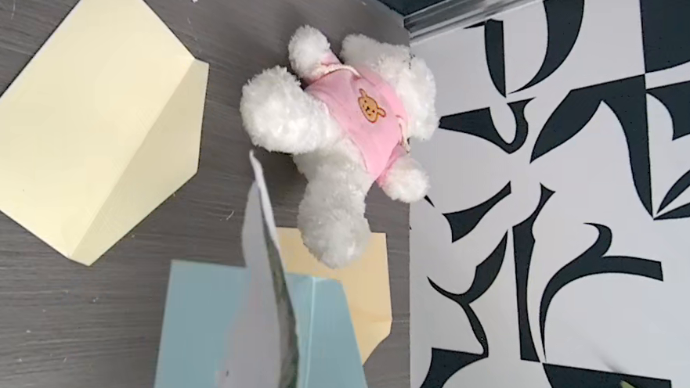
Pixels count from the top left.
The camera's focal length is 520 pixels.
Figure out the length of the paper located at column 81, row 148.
21.9 cm
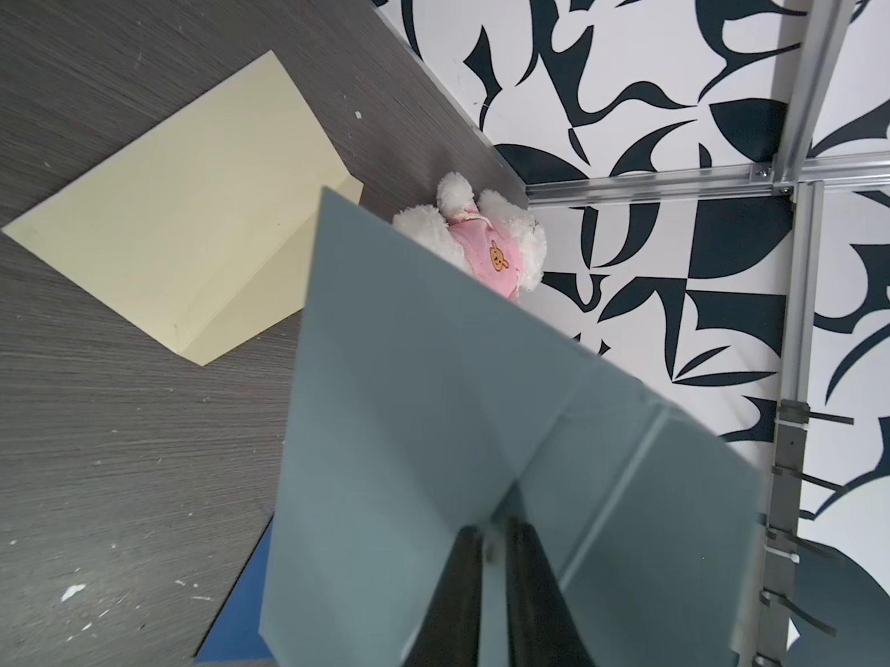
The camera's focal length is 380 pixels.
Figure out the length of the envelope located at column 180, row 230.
21.7 cm
